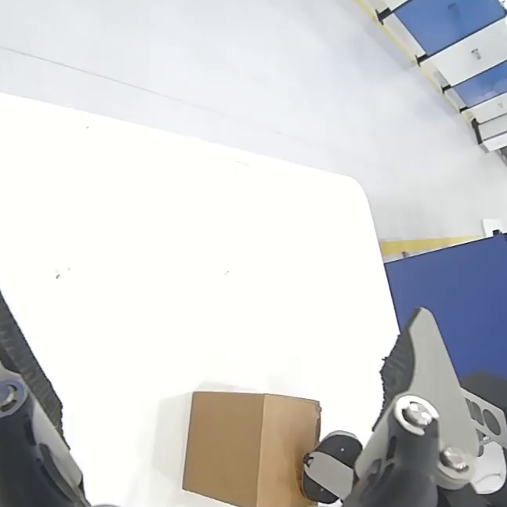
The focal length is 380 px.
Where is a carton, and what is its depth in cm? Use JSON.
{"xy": [243, 447], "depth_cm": 27.5}
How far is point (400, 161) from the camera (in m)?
3.237
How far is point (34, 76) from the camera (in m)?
1.001
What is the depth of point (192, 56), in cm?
150.1
